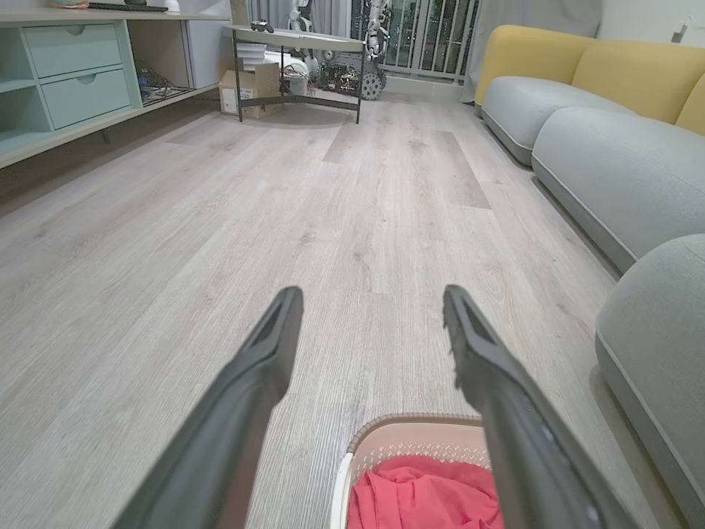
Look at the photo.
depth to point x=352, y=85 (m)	3.1
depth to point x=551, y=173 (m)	1.5
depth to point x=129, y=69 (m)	1.4
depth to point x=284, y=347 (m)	0.1
